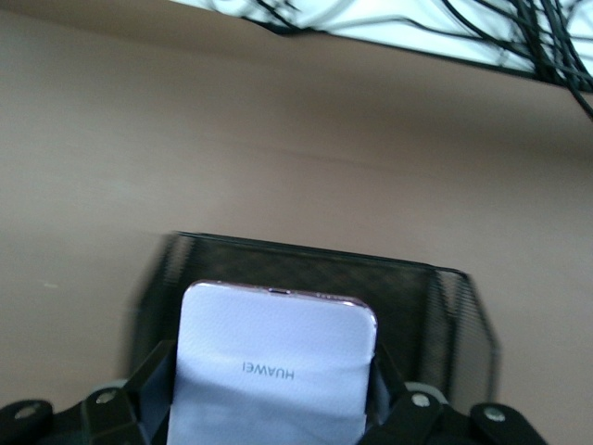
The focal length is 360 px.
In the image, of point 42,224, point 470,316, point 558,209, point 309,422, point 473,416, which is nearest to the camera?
point 473,416

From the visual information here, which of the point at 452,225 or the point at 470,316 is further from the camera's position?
the point at 452,225

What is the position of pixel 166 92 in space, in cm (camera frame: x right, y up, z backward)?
(-13.3, 13.2, -35.8)

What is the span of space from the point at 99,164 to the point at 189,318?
27.3 cm

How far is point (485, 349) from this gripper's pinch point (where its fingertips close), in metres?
0.172

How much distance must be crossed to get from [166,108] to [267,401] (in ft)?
1.016

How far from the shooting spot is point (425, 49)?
379 mm

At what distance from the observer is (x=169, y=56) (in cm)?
36.0

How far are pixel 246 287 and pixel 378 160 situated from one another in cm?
26.1

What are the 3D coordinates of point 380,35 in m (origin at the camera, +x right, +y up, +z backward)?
(0.086, 0.199, -0.376)

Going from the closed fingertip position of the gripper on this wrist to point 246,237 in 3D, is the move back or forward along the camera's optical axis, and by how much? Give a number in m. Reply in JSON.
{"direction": "forward", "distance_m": 0.192}

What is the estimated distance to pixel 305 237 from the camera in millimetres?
360

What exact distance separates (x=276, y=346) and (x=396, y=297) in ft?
0.808

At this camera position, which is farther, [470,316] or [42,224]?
[42,224]

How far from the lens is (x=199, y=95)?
360 millimetres

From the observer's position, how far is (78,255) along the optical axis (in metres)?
0.345

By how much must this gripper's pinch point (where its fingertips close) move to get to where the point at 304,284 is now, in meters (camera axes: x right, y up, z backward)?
(0.016, 0.000, -0.191)

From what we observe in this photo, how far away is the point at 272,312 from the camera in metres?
0.142

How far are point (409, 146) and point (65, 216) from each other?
0.350 m

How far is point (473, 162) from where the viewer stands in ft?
1.232

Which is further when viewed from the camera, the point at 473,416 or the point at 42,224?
the point at 42,224

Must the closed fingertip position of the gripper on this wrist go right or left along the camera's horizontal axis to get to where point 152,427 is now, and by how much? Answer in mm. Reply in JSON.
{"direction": "left", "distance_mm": 39}

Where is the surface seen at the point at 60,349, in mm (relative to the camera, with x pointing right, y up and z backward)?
(-228, -120, -340)

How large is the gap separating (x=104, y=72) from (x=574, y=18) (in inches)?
19.79

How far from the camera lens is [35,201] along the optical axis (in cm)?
34.4

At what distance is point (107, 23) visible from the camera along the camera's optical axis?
35.7 cm

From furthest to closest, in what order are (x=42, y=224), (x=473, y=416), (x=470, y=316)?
1. (x=42, y=224)
2. (x=470, y=316)
3. (x=473, y=416)
